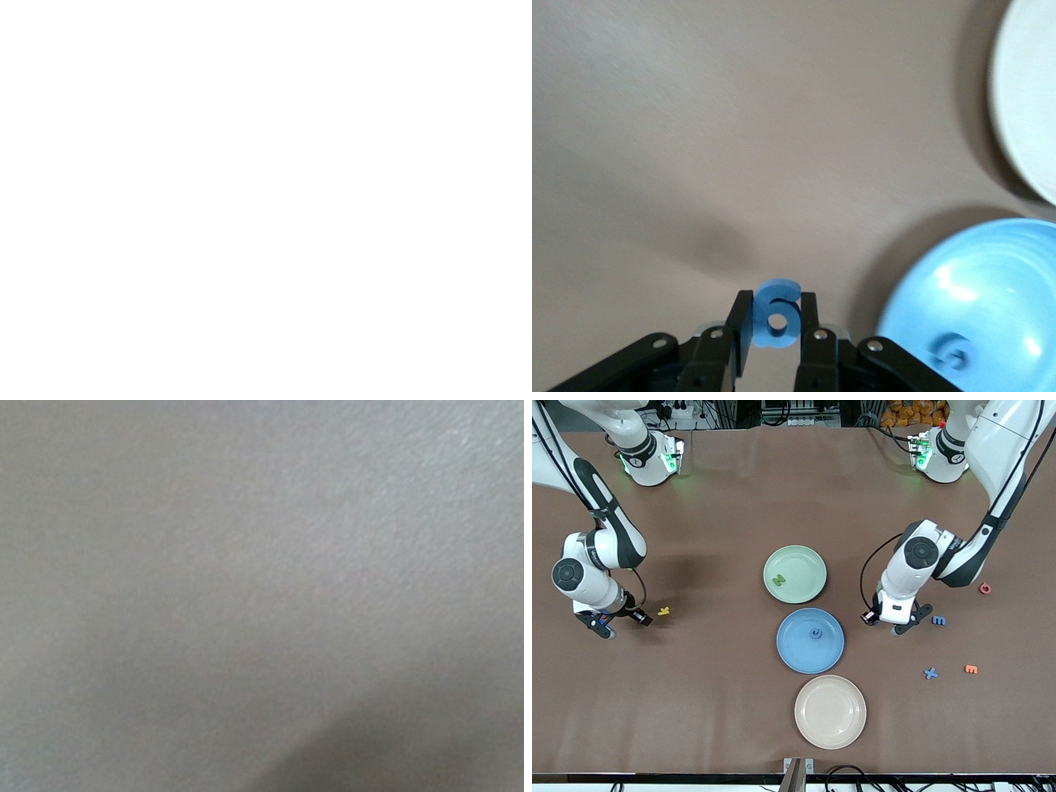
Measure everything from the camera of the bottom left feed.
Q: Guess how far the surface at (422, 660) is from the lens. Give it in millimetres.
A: 150 millimetres
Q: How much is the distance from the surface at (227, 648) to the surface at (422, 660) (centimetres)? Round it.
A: 4 centimetres
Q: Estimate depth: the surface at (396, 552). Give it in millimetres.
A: 151 millimetres
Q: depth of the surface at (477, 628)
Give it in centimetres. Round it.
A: 15 centimetres
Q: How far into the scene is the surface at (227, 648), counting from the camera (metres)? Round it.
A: 0.16 metres
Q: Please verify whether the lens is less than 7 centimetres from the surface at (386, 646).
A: no
